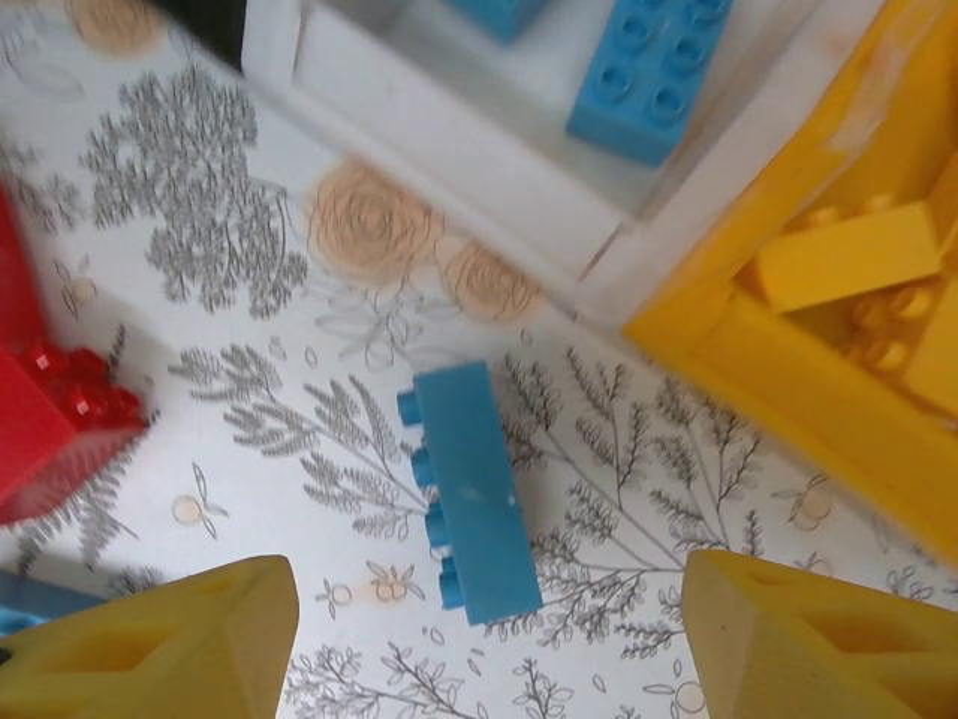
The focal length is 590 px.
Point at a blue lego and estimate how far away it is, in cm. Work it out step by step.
Position in the image: (487, 577)
Endpoints: (439, 370), (497, 620)
Size in the image = sqrt((497 - 439)^2 + (620 - 370)^2) = 257 px
Actual size ≈ 6.3 cm
Distance = focal length * actual size / size in the image = 590 * 6.3 / 257 = 14.5 cm
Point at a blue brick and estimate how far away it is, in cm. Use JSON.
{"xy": [32, 602], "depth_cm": 15.6}
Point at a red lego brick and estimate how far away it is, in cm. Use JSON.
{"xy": [68, 420], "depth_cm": 14.3}
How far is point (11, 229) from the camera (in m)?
0.17
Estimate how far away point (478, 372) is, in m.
0.15
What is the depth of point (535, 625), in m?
0.17
